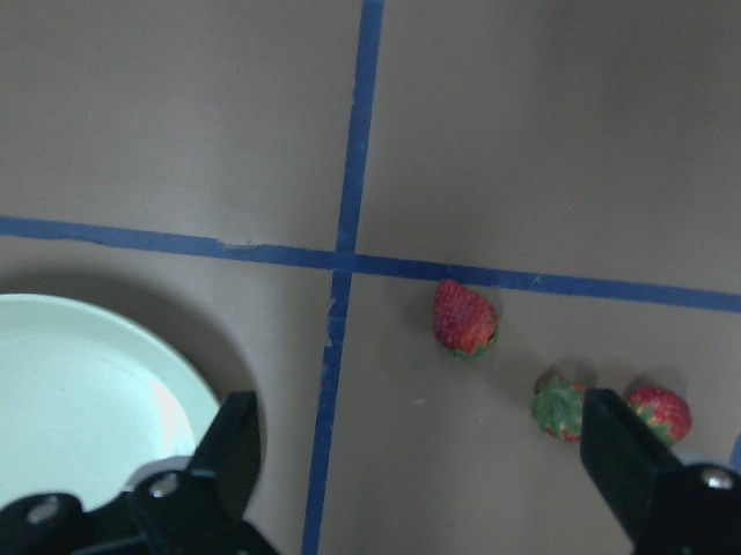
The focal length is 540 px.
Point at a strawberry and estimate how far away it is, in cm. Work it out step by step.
Location: (464, 312)
Edges: (434, 306), (494, 340)
Size in pixels = sqrt((494 - 434)^2 + (340 - 306)^2) = 69 px
Physical size: about 3.3 cm
Distance = focal length * physical size / size in pixels = 540 * 3.3 / 69 = 25.8 cm
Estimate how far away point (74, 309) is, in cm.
25.4
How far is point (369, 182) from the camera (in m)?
0.264
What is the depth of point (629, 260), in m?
0.276
